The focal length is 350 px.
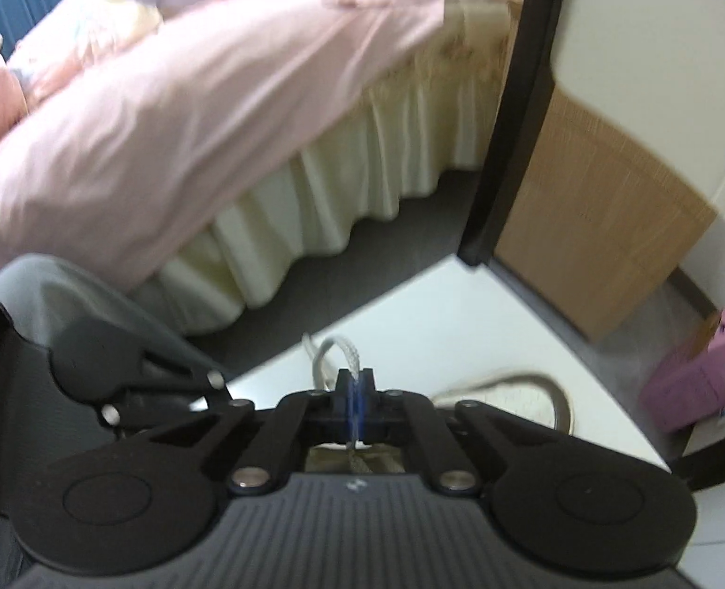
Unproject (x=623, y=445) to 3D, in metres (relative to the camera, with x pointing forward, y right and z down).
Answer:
(0.218, 0.225, 0.129)

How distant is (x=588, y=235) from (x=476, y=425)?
0.595m

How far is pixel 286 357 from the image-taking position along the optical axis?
0.277 meters

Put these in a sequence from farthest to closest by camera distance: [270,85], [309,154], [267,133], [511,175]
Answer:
[309,154] → [267,133] → [270,85] → [511,175]

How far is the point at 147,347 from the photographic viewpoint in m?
0.139

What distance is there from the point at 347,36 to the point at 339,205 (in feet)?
0.949

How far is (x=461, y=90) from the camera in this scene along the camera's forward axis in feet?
1.972

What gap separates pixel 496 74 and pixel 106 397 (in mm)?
801

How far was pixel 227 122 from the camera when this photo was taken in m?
0.365

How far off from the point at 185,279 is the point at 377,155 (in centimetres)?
37.5

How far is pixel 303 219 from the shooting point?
0.572 metres

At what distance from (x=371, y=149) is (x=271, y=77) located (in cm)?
23.9

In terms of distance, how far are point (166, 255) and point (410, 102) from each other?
46.8 centimetres

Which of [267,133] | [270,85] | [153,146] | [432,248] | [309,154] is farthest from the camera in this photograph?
[432,248]

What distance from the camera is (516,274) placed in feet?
2.525

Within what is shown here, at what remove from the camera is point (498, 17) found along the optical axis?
503 mm

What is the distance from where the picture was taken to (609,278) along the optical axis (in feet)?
1.734

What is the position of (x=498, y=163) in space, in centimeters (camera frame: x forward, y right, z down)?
(23.8, 10.3, -9.9)

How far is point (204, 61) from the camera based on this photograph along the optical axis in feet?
1.039

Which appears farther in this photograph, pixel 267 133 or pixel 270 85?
pixel 267 133

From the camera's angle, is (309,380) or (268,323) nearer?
(309,380)

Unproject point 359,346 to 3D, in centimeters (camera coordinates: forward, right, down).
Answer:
(28.2, -0.3, 4.2)

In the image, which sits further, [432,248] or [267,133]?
[432,248]
